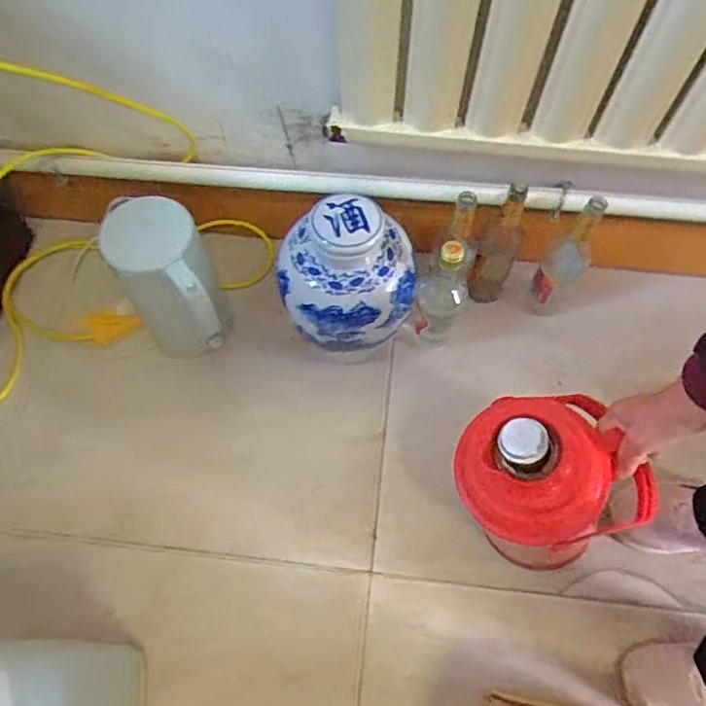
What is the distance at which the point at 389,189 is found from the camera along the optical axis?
898mm

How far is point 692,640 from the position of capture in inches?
29.99

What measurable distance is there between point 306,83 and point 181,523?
0.666 m

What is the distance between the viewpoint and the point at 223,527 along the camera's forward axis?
85.0 cm

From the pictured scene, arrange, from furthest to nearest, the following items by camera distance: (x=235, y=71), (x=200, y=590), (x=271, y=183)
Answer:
(x=271, y=183)
(x=200, y=590)
(x=235, y=71)

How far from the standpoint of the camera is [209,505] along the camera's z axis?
0.864 meters

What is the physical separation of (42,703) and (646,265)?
106.8 cm

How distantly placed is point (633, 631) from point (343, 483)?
1.476 ft

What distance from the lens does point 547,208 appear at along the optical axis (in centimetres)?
88.7

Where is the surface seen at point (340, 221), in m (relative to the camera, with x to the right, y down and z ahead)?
(-0.016, -0.178, 0.766)

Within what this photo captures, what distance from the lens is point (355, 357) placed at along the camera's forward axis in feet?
3.147

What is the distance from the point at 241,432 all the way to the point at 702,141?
0.759m

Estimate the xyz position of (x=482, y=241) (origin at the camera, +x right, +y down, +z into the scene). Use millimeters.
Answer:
(209, -179, 914)

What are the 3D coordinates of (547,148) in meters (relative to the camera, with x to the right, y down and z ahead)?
(0.266, -0.281, 0.781)

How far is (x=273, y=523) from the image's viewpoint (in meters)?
0.848

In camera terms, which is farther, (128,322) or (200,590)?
(128,322)

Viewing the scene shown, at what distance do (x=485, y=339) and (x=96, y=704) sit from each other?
784 millimetres

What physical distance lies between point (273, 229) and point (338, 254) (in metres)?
0.316

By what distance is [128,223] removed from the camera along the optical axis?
776 mm

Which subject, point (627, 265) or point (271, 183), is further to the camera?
point (627, 265)

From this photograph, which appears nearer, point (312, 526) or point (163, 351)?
point (312, 526)

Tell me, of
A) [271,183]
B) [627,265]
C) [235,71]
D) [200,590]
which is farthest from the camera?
[627,265]

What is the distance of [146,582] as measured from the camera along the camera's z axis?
0.818 meters
